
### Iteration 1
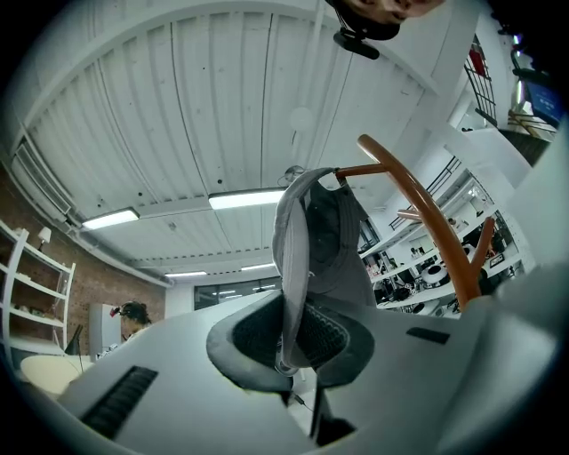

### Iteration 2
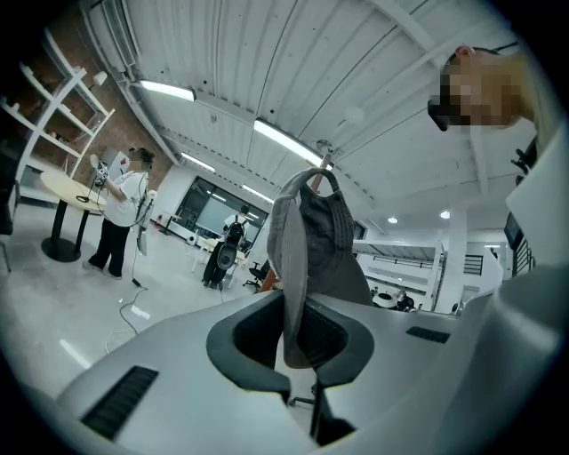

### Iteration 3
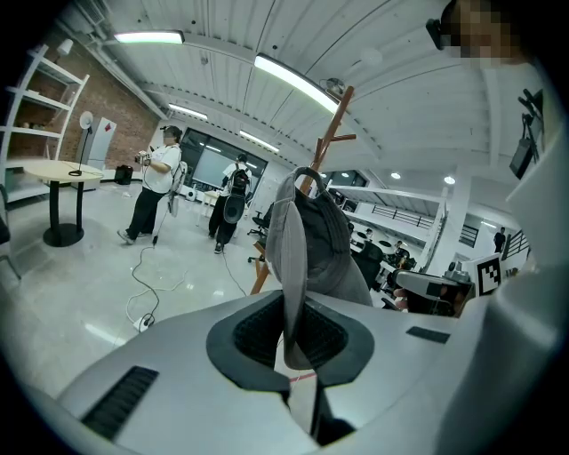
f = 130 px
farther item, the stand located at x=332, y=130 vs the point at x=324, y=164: The point at x=324, y=164.
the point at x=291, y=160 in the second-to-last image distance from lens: 247 cm.
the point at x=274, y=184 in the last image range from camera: 500 cm.
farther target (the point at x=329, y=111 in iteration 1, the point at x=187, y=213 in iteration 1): The point at x=187, y=213 in iteration 1.
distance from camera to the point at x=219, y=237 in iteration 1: 258 cm.
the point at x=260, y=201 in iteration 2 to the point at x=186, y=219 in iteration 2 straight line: 308 cm.
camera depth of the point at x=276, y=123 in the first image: 113 cm.
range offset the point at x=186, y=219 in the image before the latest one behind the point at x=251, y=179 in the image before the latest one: 94 cm.
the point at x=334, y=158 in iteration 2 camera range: 195 cm.
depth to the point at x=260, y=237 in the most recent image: 378 cm.
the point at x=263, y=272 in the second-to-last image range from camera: 361 cm.
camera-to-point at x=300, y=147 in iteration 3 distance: 353 cm.
